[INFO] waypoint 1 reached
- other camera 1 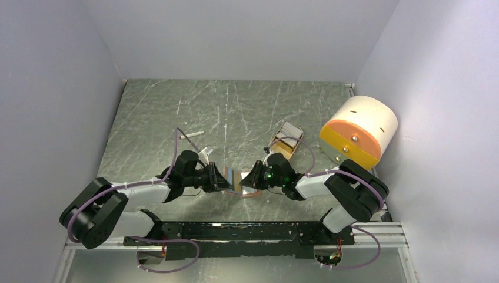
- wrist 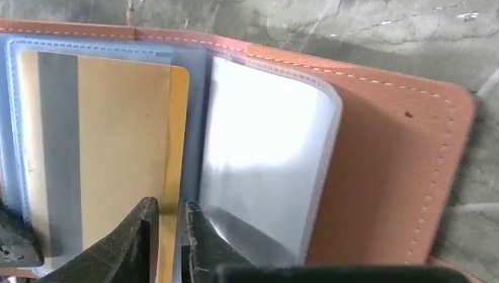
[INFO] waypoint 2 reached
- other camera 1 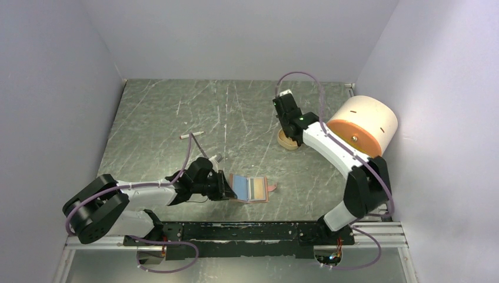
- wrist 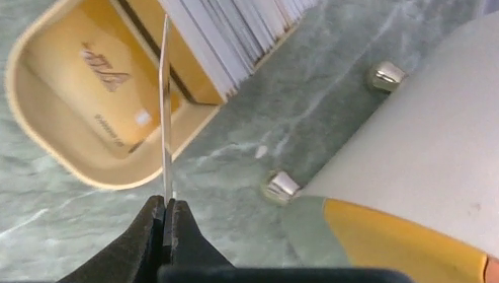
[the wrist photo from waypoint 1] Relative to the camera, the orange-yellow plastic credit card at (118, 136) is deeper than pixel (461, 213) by 1.4 inches.
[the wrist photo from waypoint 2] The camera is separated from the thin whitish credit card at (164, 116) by 10.7 inches.
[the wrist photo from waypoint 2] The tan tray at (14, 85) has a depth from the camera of 8.9 inches.
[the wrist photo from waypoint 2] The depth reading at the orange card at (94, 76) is 9.9 inches.
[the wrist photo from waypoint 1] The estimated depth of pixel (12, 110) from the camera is 5.3 inches.
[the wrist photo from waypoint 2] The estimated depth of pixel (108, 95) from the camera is 10.1 inches.
